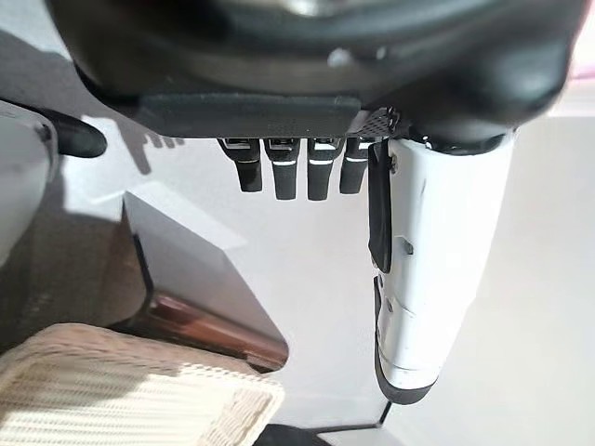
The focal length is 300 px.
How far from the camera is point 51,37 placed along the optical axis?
48.2 centimetres

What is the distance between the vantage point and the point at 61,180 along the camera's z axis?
55.2 cm
